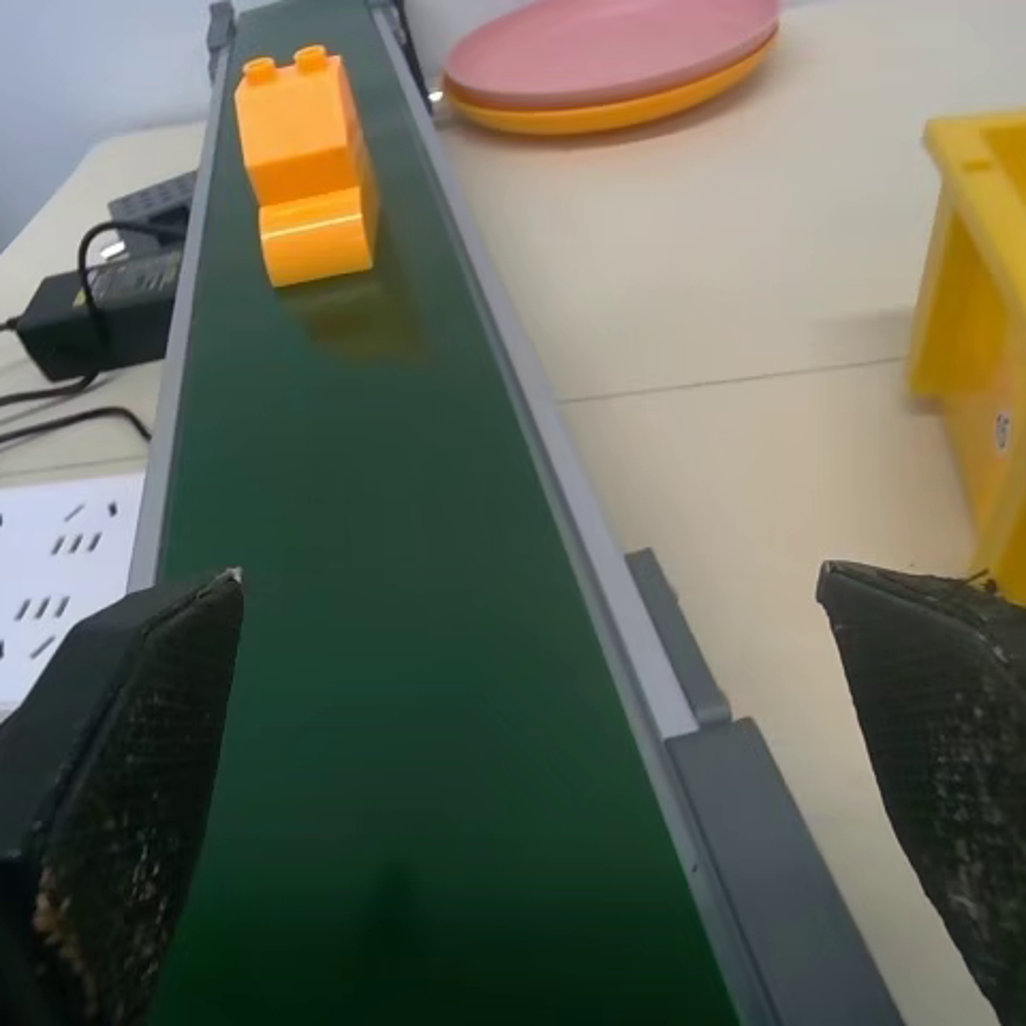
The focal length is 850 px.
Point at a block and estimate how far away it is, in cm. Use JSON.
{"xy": [306, 169], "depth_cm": 25.3}
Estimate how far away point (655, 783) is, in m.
0.122
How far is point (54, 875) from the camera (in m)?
0.057
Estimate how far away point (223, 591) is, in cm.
9.5
